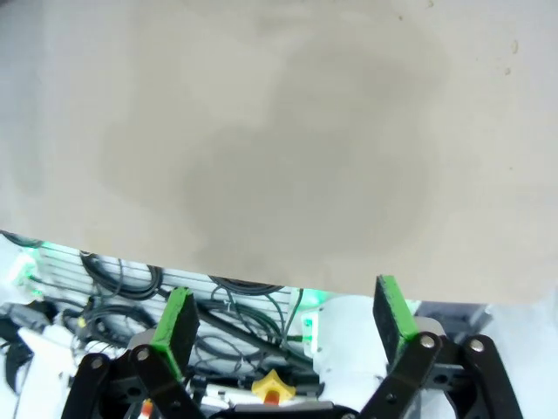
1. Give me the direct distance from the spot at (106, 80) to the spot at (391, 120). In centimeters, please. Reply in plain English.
Taking depth into account, the spot at (106, 80) and the spot at (391, 120) are 23.3cm apart.
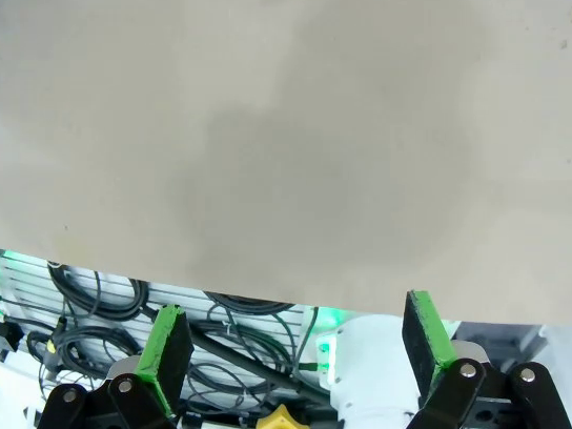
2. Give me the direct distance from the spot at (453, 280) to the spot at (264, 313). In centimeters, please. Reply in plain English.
Taking depth into account, the spot at (453, 280) and the spot at (264, 313) are 32.0cm apart.
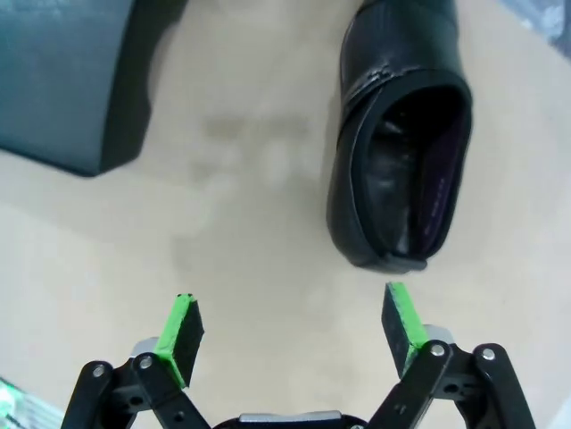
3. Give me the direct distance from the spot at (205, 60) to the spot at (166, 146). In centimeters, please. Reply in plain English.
Taking depth into account, the spot at (205, 60) and the spot at (166, 146) are 7.7cm apart.
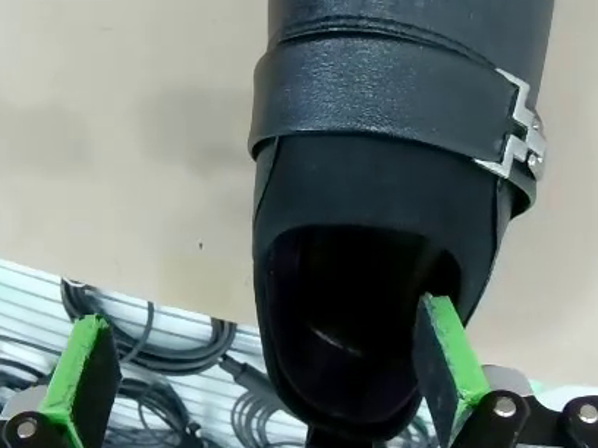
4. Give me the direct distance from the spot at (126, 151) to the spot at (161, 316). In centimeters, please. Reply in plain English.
Taking depth into account, the spot at (126, 151) and the spot at (161, 316) are 31.1cm apart.
